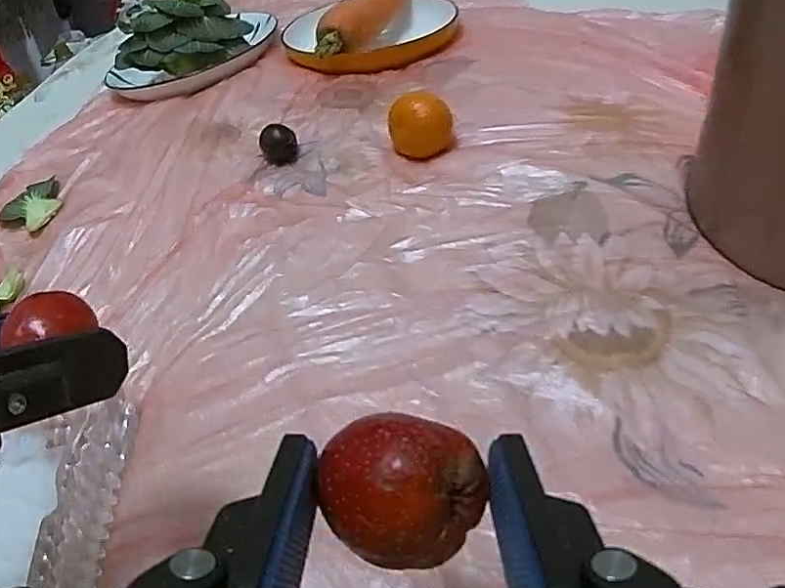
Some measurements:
Grasp planning: width of the red apple seen at (405, 486)? Answer in a sentence.
The true width of the red apple seen at (405, 486) is 3.2 cm.
Distance of the red apple seen at (405, 486) from the lens? Answer in a sentence.
In camera coordinates, the red apple seen at (405, 486) has a depth of 10.1 cm.
What's the camera depth reading for the carrot? Answer in a sentence.
The distance from the camera to the carrot is 49.0 cm.
